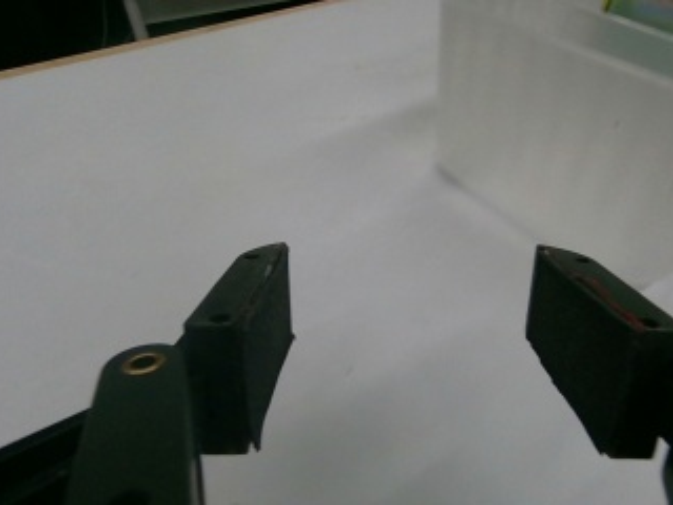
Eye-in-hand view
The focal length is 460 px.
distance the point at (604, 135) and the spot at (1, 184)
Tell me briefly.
11.4 inches

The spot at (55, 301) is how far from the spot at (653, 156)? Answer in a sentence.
The distance is about 9.3 inches.

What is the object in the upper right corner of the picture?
It is a translucent, whitish plastic container.

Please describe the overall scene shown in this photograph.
The photograph shows a white surface viewed from a camera mounted near a gripper, whose two dark jaws are open in the foreground. A translucent, whitish container stands on the surface at the upper right. The area beyond the edge of the surface, at the upper left, is dark.

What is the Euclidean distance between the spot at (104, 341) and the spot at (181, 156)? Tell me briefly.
About 4.8 inches apart.

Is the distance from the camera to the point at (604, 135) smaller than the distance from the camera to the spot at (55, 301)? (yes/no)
Yes

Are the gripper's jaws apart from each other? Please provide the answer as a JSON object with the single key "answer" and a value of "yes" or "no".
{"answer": "yes"}

